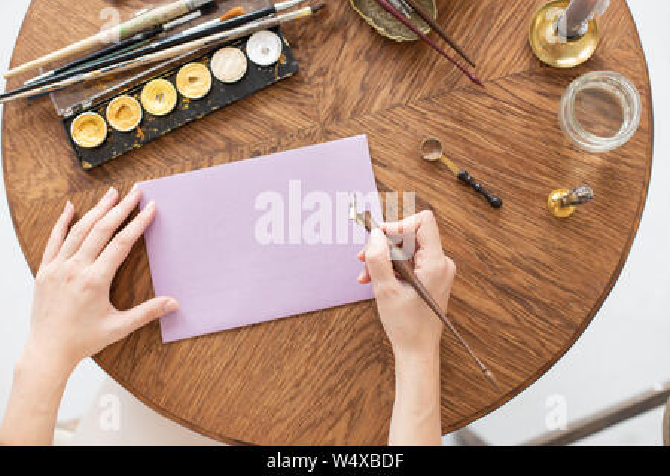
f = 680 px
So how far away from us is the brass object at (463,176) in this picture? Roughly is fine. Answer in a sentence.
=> Relative to the camera, the brass object at (463,176) sits at a depth of 62 centimetres.
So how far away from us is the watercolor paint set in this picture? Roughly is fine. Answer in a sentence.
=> Relative to the camera, the watercolor paint set sits at a depth of 63 centimetres.
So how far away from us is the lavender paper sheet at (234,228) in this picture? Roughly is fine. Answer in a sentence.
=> Relative to the camera, the lavender paper sheet at (234,228) sits at a depth of 64 centimetres.
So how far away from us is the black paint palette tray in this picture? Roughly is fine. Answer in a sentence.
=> Relative to the camera, the black paint palette tray sits at a depth of 63 centimetres.
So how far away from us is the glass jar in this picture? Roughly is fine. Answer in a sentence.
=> Relative to the camera, the glass jar sits at a depth of 62 centimetres.
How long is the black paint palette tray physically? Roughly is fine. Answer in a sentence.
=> The length of the black paint palette tray is about 22 centimetres.
